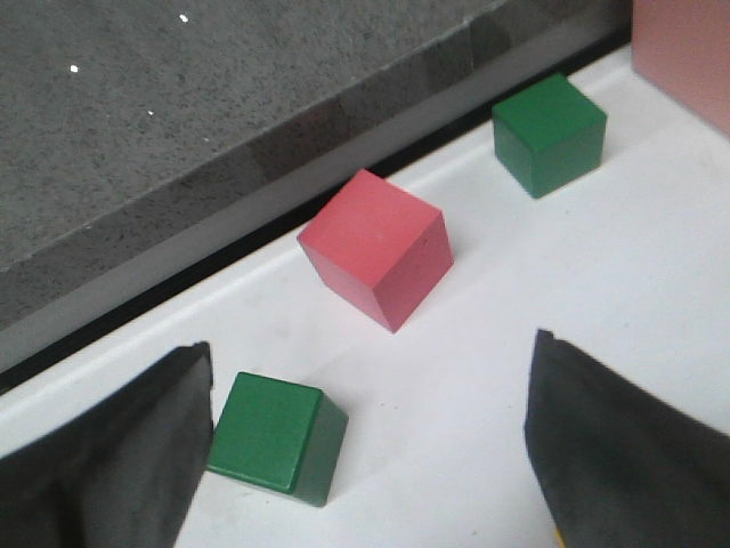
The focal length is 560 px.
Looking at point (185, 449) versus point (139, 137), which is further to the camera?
point (139, 137)

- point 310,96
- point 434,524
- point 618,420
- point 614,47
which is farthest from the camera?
point 614,47

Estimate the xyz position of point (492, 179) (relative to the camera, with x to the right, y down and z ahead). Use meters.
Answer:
(0.087, -0.047, 0.385)

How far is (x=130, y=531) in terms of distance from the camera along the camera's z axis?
3.14 inches

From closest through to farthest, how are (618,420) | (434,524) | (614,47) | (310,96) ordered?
(618,420) < (434,524) < (310,96) < (614,47)

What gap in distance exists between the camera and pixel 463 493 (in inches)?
11.17

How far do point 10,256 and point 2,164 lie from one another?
86mm

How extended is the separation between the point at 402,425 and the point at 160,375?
9.19 inches

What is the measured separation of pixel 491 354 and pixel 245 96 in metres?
0.213

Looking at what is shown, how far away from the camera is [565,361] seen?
9.9 cm

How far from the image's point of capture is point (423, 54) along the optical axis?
332 millimetres

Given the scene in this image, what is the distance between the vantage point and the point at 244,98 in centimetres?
34.4

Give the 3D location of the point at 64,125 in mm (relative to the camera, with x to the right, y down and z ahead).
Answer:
(-199, -82, 373)

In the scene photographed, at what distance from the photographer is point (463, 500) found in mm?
282

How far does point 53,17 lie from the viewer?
0.467 m

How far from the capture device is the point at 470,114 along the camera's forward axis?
0.414 metres

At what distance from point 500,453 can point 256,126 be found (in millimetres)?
224

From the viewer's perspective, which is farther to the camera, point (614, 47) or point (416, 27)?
point (614, 47)

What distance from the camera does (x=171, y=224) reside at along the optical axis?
1.111 ft

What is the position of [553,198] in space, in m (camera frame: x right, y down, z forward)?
(0.122, -0.033, 0.365)

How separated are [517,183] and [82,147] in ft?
0.925

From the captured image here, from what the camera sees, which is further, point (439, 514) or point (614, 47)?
point (614, 47)

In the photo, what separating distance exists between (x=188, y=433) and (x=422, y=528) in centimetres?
21.7
